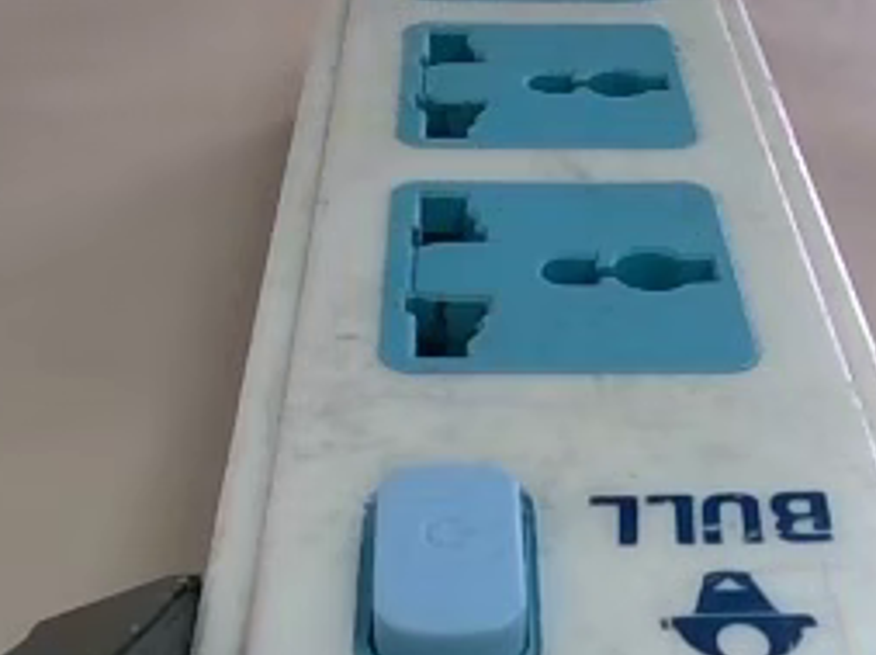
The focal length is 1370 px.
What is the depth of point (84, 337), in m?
0.179
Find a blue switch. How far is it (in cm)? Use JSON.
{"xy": [448, 570], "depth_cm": 9.6}
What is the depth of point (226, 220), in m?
0.203
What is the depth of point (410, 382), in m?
0.118
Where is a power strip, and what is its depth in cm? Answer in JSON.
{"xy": [573, 445], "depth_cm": 11.1}
